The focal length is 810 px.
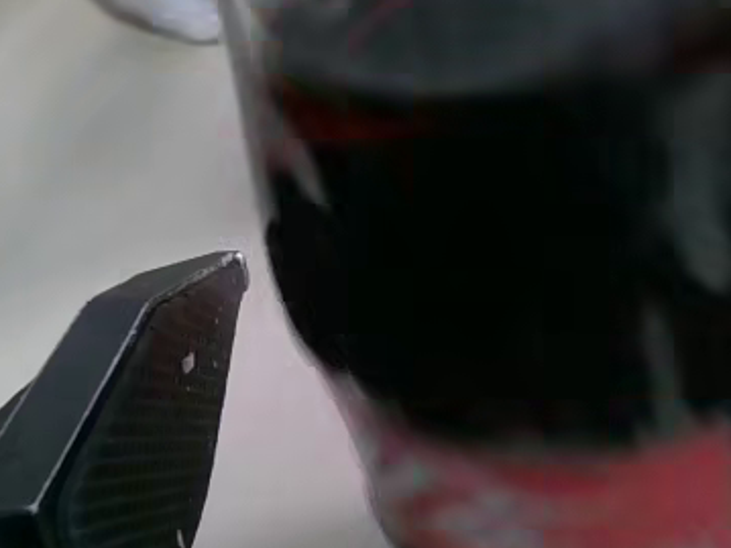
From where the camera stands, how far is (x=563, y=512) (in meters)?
0.061

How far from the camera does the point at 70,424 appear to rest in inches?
2.52

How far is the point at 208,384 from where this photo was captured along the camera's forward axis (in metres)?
0.087

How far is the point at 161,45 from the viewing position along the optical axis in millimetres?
313

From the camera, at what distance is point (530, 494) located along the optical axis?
6.2 centimetres

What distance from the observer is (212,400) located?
0.089 meters

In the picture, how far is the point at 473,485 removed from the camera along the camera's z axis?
0.064 metres

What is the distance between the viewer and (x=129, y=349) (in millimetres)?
71
